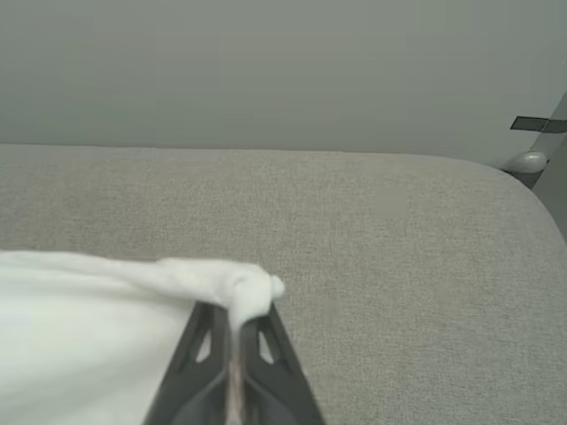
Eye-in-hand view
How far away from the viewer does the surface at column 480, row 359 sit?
From the lens, the surface at column 480, row 359 is about 13.3 in away.
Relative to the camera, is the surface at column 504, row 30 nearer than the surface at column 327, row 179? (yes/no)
No.
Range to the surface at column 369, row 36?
The camera is separated from the surface at column 369, row 36 by 21.0 in.
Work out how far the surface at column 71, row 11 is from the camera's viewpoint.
The distance from the camera to the surface at column 71, row 11 comes out to 20.7 in.
